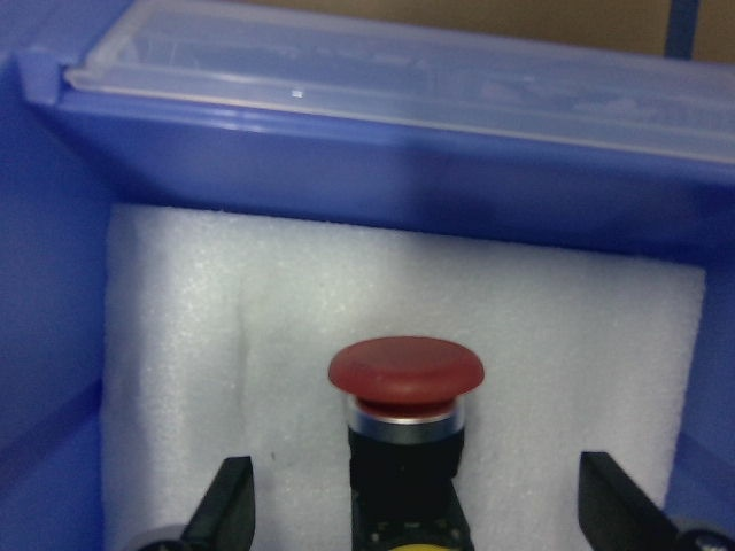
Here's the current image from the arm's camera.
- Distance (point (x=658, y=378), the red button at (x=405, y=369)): 0.084 m.
